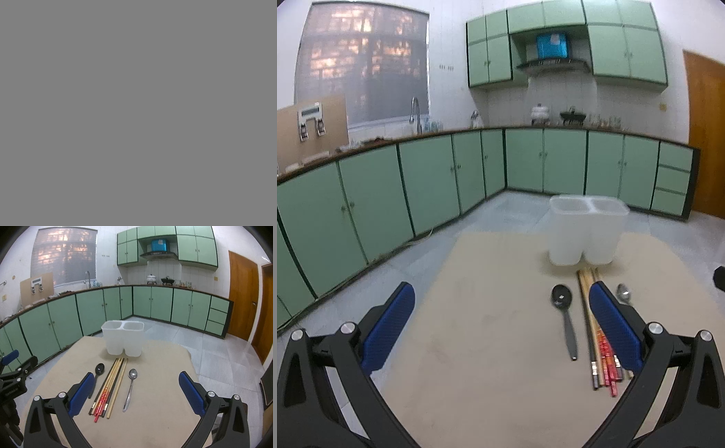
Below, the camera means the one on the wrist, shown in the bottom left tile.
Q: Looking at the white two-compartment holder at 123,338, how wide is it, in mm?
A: 147 mm
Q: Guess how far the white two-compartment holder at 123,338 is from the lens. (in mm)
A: 374 mm
